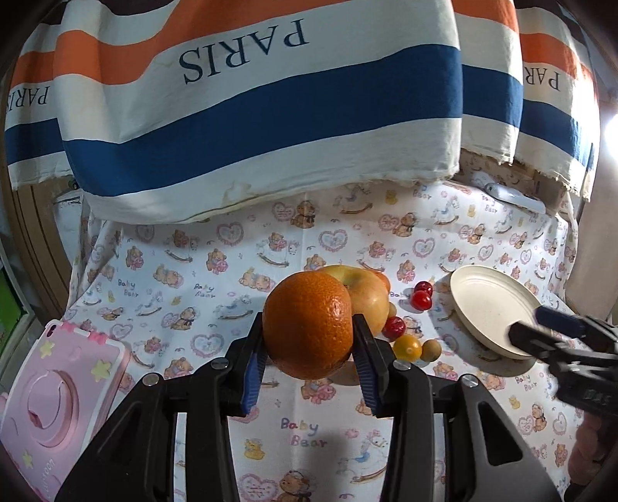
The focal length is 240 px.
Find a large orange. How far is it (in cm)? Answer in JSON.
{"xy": [308, 311], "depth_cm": 8.9}
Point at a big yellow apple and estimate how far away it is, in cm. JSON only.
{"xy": [365, 288], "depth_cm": 19.1}
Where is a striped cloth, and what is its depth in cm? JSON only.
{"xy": [179, 110], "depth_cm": 16.5}
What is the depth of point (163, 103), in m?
0.155
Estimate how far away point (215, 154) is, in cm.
18.8
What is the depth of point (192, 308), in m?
0.255
